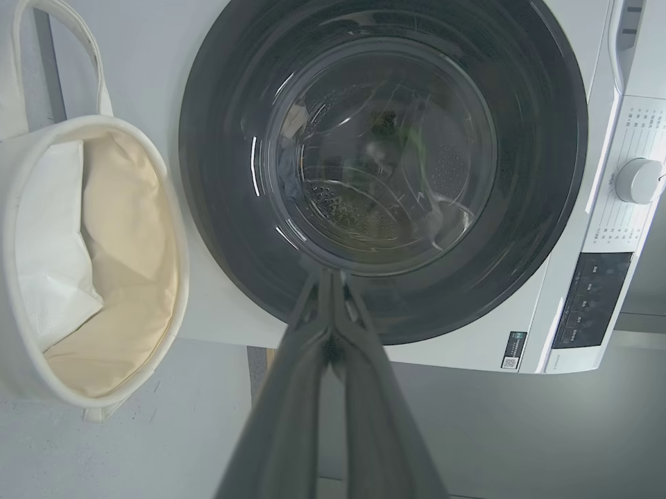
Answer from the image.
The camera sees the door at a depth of 42.2 cm.
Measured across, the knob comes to 5.6 cm.
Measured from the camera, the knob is 42.0 cm away.
